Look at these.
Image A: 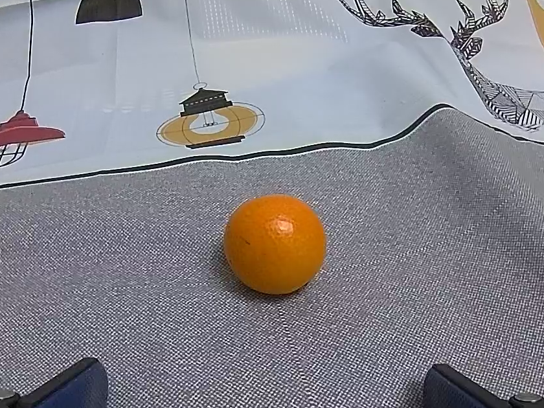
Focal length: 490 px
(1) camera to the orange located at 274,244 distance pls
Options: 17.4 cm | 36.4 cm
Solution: 17.4 cm
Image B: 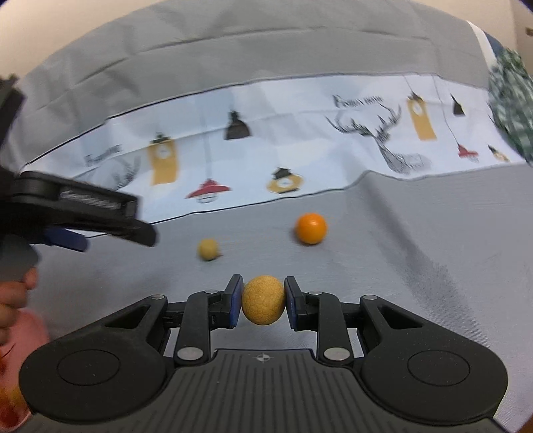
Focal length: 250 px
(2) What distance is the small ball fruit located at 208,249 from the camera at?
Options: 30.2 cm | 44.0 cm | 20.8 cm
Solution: 30.2 cm
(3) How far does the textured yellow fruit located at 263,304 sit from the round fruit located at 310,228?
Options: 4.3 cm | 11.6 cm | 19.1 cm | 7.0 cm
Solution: 19.1 cm
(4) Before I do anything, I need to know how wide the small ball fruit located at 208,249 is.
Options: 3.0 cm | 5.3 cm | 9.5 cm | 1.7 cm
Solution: 3.0 cm
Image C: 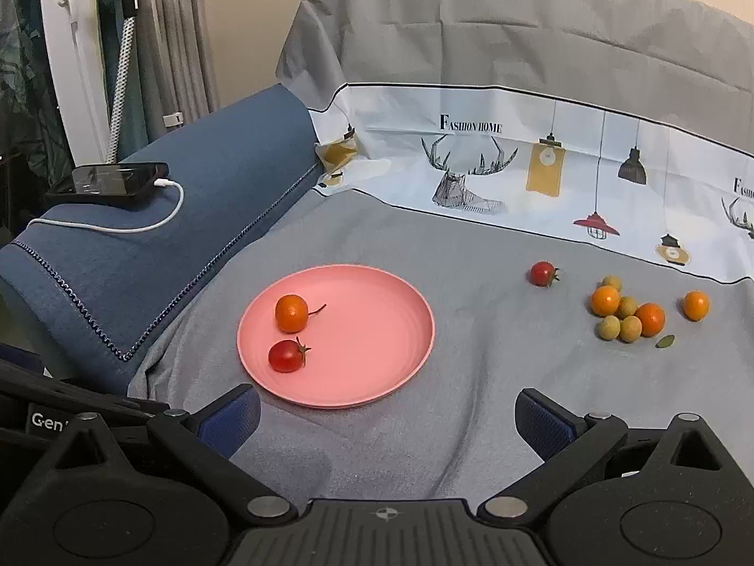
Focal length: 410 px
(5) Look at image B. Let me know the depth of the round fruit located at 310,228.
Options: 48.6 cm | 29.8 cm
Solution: 29.8 cm
